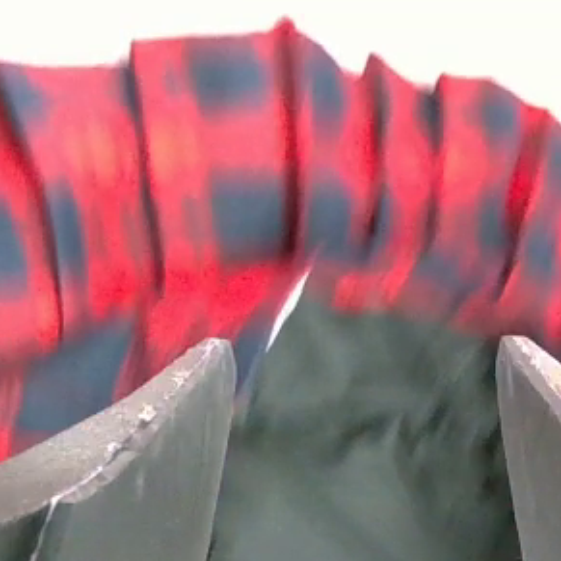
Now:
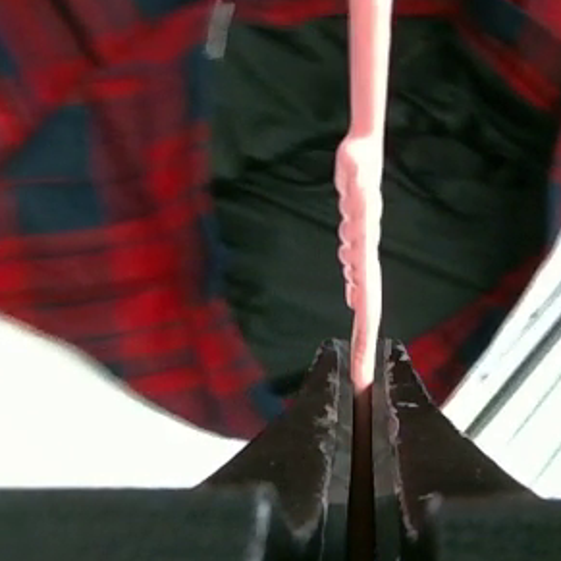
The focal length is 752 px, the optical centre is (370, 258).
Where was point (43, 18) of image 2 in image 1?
[130, 221]
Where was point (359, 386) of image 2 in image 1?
moved
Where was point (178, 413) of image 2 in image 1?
out of view
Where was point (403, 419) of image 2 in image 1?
on the gripper
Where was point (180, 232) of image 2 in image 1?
hidden
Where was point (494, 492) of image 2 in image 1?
on the gripper
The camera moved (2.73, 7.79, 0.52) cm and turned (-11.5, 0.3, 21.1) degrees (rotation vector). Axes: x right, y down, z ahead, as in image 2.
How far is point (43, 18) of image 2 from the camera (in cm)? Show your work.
In image 1: (130, 221)
Lens distortion: small
Corrected for the turn = (130, 221) rotated by (11.5, -0.3, -21.1) degrees = (96, 162)
Parallax in y = 162 - 18 = 144 px
Pixels from centre = 162 - 258 = -96 px
Depth = (focal length * move down - pixels from centre * move ahead) / parallax = (752 * 7.79 - (-96) * 0.52) / 144 = (5858.08 - (-49.92)) / 144 = 5908 / 144 = 41.0 cm
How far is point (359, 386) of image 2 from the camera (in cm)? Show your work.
In image 1: it moved, so can't triangulate
Estimated depth ~ 11.3 cm
